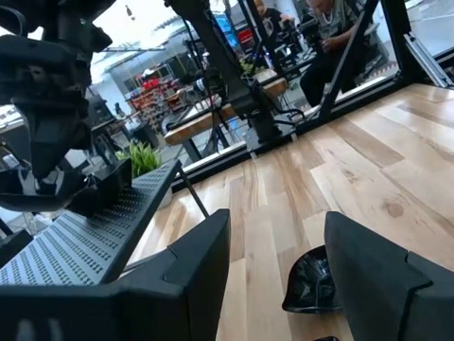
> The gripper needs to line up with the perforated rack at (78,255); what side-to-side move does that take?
0.200 metres to the left.
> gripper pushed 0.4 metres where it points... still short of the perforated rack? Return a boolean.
False
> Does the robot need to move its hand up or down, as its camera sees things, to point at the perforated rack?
Down.
